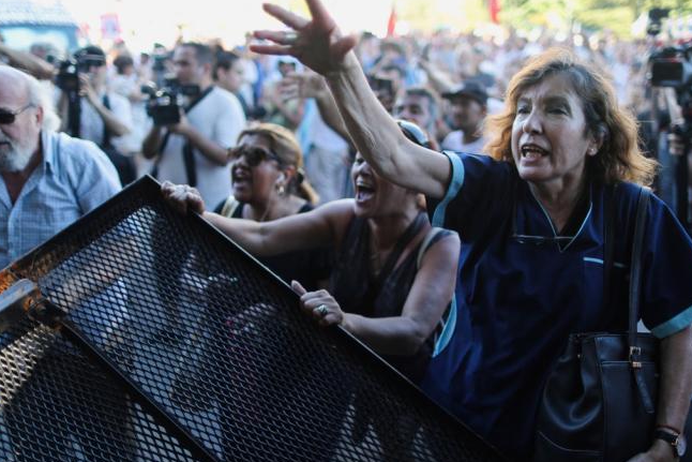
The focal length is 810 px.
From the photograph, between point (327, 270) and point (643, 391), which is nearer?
point (643, 391)

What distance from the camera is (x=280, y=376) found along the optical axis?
5.49 ft

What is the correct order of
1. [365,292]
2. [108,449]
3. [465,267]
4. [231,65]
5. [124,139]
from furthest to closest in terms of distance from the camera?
[231,65], [124,139], [365,292], [465,267], [108,449]

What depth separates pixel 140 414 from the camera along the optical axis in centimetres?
147

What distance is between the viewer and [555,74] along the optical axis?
82.6 inches

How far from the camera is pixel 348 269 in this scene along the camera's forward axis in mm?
2866

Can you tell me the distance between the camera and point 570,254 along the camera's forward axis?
2010 mm

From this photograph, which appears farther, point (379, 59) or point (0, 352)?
point (379, 59)

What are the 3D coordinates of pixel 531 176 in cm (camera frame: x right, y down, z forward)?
(46, -14, 202)

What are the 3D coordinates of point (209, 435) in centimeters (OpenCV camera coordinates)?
(-25, 38, 150)

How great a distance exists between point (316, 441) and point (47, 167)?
1.94 meters

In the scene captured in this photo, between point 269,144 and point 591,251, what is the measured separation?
80.8 inches

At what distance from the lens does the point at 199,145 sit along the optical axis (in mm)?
5651

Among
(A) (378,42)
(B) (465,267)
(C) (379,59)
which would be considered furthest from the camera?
(A) (378,42)

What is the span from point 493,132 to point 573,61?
1.02ft

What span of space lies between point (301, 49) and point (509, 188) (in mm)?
653

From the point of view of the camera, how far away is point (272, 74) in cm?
1344

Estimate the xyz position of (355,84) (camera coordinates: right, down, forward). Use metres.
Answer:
(0.02, -0.34, 1.86)

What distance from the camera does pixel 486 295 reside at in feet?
6.80

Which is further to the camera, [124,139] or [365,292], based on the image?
[124,139]

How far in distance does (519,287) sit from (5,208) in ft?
6.53

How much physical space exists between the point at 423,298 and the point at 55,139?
158 cm

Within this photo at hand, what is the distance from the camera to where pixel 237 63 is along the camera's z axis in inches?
358
